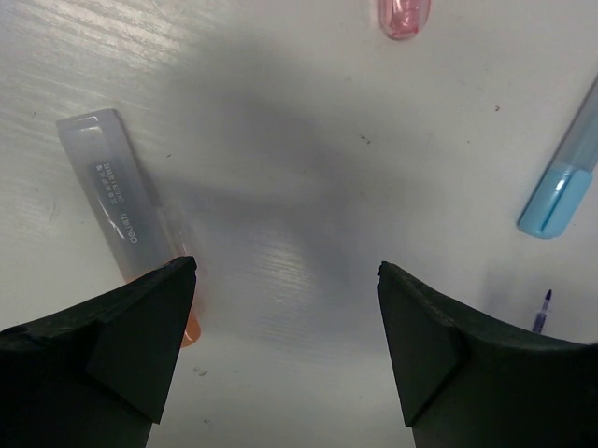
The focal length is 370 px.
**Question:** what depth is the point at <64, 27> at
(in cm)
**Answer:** 13.8 centimetres

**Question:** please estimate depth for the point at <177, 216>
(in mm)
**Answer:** 176 millimetres

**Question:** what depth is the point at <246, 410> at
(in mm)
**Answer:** 234 millimetres

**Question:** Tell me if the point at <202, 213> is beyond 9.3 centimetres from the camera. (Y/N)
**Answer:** Y

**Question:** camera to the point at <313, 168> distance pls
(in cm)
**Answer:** 18.4 centimetres

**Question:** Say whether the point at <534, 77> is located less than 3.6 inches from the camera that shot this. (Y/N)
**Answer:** N

